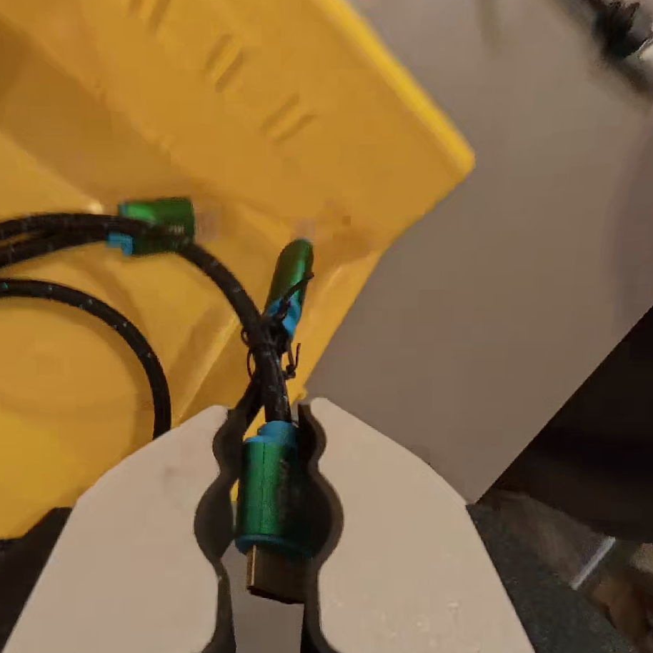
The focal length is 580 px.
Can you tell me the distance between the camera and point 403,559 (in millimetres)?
80

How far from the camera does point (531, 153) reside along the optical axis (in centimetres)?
32.2

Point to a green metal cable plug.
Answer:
(276, 499)

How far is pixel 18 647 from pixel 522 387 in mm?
295

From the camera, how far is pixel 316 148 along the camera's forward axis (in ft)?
0.630

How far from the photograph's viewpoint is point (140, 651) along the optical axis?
6.1 cm

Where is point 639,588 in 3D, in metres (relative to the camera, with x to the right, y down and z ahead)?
(1.062, 0.920, 1.925)

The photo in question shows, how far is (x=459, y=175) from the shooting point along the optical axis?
174mm

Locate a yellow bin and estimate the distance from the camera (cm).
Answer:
(101, 28), 19.1 cm

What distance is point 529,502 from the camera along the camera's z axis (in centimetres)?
54.6

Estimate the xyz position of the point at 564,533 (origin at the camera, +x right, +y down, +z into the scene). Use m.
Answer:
(0.250, 0.227, 0.601)

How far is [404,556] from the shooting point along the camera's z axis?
8.0cm

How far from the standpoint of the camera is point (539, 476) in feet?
1.650
